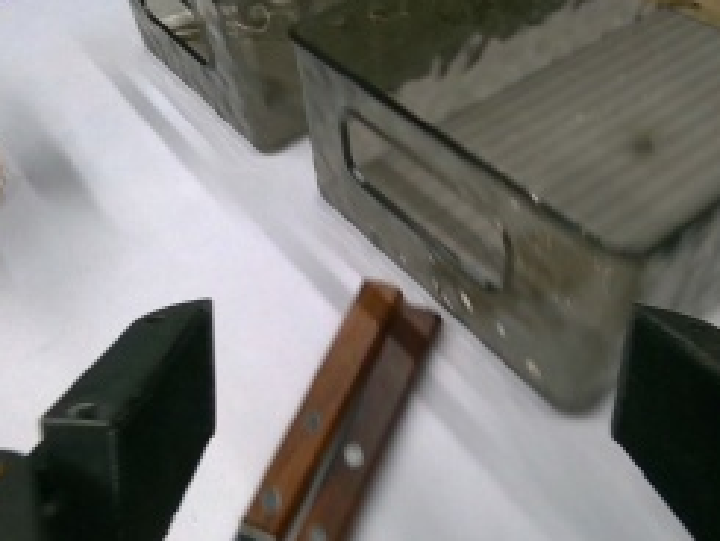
Query: please estimate depth for the knife near column 318, row 395
Result: 204 millimetres
Query: Can you tell if the surface at column 304, row 174 is more than 100 millimetres away from the camera? (yes/no)
Result: yes
Query: checking depth order, the surface at column 468, row 280 or the surface at column 609, row 172 nearer the camera?
Result: the surface at column 468, row 280
